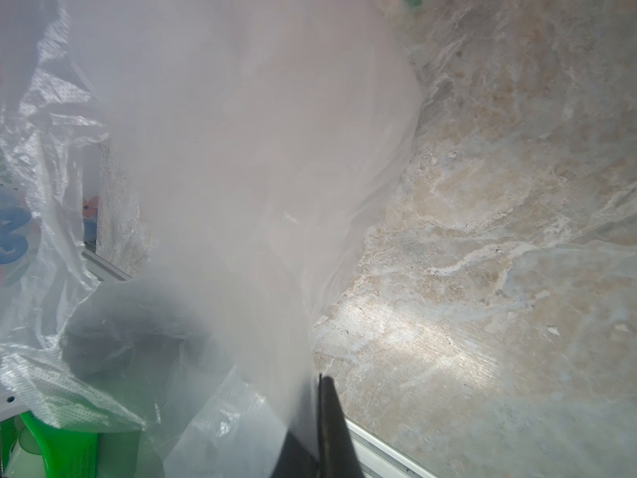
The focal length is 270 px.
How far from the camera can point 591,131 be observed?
211 millimetres

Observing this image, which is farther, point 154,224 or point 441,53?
point 154,224

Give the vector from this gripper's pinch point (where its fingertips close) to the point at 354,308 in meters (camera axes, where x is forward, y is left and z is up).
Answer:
(0.219, -0.040, -0.025)

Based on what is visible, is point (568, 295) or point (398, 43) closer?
point (568, 295)

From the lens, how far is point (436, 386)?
28.0 cm

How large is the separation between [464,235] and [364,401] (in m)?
0.213

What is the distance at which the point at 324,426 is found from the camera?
0.070 meters

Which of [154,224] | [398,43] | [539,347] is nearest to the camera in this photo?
[539,347]

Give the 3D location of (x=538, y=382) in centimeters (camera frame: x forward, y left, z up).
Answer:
(24.0, -20.1, -12.2)

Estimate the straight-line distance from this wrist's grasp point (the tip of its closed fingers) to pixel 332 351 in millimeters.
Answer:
251

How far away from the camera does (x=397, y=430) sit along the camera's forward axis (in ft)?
0.996

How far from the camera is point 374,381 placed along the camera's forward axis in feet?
1.020

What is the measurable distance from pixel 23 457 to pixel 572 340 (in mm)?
908

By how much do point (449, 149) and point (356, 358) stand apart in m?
0.237

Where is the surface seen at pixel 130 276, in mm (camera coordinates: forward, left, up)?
(520, 360, -66)

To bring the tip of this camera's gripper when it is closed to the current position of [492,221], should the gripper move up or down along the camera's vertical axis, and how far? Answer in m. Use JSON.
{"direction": "up", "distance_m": 0.066}

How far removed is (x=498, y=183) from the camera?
0.794 feet

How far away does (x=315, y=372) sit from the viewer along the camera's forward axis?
0.344m

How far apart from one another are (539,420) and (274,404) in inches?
11.63

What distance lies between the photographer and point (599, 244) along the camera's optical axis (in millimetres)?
214

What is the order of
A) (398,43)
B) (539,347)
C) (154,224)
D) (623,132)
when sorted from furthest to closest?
(154,224) > (398,43) > (539,347) > (623,132)

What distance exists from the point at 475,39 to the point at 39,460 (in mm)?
937

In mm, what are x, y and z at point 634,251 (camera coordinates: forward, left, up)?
(205, -248, -9)

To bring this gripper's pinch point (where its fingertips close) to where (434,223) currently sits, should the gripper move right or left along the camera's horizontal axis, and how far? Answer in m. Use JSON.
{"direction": "right", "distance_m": 0.115}

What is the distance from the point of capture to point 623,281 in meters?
0.210

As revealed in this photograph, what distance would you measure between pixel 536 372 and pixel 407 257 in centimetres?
14.7

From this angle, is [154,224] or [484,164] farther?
[154,224]
